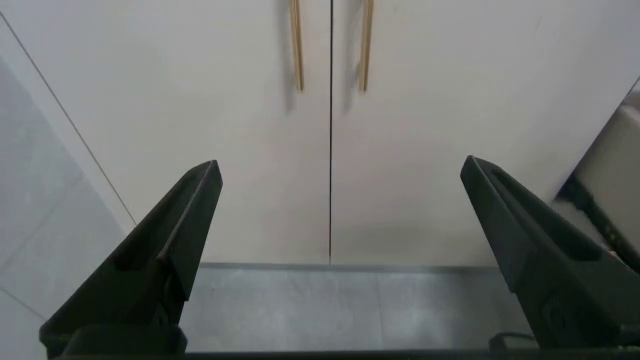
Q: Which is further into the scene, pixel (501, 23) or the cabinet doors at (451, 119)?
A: the cabinet doors at (451, 119)
